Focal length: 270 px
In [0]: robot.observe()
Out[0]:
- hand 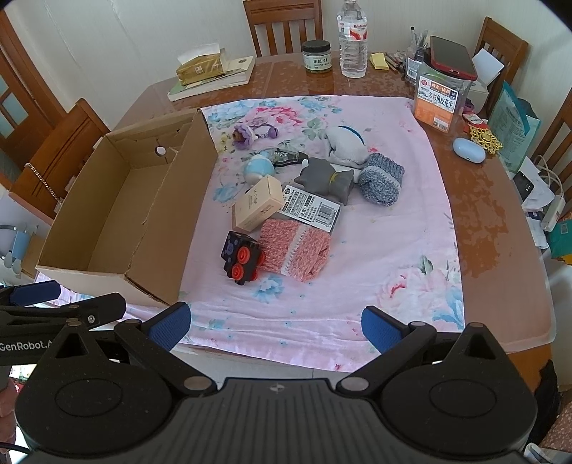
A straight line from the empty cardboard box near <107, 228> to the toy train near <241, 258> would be 30.5 cm long.
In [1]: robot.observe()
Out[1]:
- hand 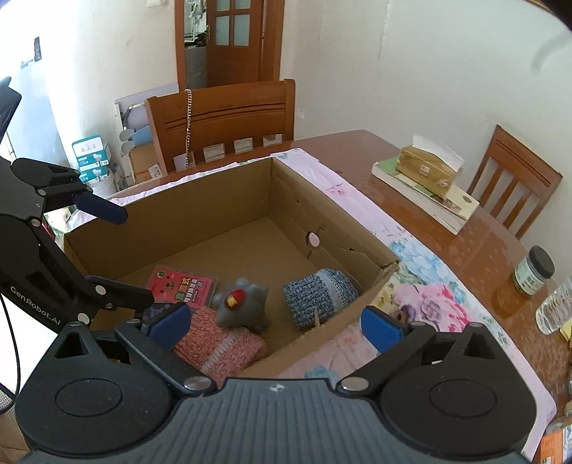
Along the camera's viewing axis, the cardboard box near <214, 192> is 32.5 cm out.
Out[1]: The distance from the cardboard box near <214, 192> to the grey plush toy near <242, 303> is 15.5 cm.
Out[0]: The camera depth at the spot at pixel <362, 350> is 26.0 cm.
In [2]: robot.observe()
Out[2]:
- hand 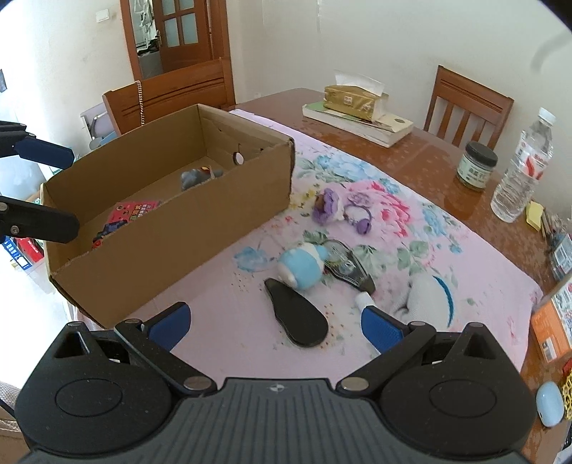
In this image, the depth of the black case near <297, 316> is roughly 24.9 cm.
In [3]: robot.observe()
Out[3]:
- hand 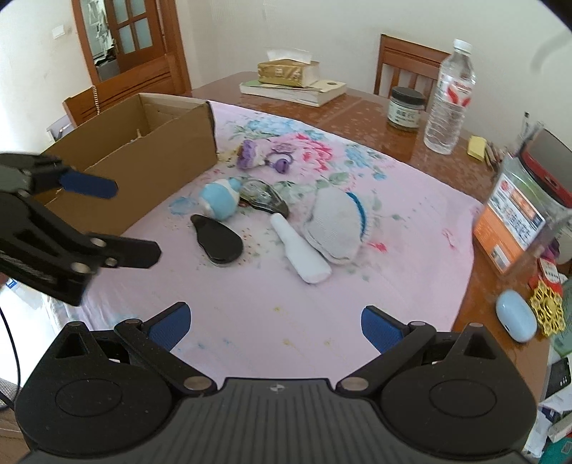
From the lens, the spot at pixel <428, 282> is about 24.1 cm away.
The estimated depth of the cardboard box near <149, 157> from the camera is 28.9 cm.
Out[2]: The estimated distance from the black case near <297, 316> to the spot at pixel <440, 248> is 22.0 cm.
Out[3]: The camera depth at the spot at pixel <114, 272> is 27.2 cm.
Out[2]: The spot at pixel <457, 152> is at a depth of 50.5 cm.
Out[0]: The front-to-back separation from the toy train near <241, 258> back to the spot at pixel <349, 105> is 17.2 cm.
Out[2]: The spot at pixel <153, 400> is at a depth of 4.8 cm.
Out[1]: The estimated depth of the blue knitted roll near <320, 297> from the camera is 28.5 cm.
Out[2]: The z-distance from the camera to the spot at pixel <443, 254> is 30.5 cm.
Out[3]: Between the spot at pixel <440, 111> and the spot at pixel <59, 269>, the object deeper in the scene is the spot at pixel <440, 111>.
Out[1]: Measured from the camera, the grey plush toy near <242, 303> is 23.9 cm away.
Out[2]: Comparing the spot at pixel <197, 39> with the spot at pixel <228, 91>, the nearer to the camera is the spot at pixel <228, 91>.
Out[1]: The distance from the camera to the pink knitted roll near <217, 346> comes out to 24.0 cm.
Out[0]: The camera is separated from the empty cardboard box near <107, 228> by 42.2 cm.
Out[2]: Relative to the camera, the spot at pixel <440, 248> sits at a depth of 31.1 cm.
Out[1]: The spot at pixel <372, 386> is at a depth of 5.3 cm.
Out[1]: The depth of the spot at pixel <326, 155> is 59.0 cm.
